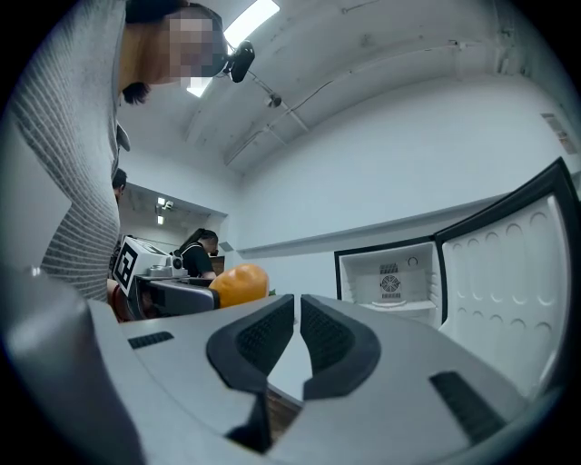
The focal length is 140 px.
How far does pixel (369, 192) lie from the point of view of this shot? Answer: 116.7 cm
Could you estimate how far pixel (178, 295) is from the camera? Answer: 10.1 cm
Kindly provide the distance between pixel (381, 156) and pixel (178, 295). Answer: 166.3 cm
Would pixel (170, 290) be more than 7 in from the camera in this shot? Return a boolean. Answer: False
